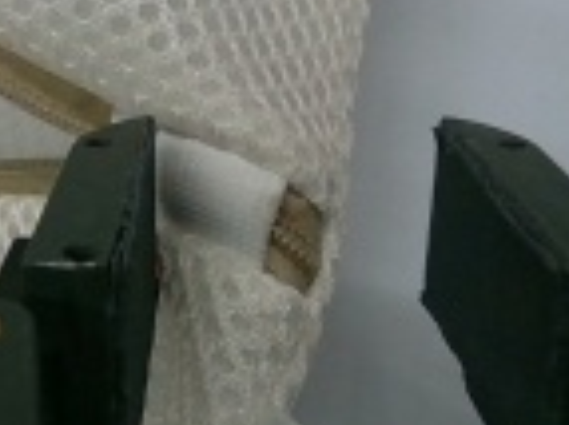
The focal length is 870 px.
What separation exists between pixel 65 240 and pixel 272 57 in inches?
1.73

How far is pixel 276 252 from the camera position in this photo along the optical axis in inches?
3.85

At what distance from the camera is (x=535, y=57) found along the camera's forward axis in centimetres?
15.2

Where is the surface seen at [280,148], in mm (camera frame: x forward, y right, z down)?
(101, -1, -8)

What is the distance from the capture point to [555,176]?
0.288ft

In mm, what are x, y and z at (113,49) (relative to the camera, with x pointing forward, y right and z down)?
(97, -20, -19)

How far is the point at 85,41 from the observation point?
9.7cm

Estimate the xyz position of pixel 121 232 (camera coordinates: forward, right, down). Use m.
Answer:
(0.077, -0.015, 0.002)

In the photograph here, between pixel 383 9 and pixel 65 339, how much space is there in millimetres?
105

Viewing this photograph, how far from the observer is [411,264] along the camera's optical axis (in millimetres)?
147

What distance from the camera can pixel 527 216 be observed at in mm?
81

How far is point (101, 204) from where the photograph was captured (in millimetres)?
79

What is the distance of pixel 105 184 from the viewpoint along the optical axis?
83 mm

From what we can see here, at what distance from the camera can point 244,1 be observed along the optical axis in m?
0.107
